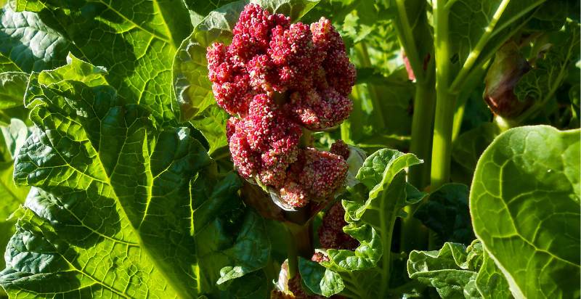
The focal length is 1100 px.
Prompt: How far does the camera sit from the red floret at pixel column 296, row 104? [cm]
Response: 89.2

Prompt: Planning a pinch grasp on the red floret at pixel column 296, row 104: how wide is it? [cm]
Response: 10.6

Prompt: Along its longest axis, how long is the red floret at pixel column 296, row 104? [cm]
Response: 16.2

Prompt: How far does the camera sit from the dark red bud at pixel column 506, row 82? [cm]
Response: 113.6

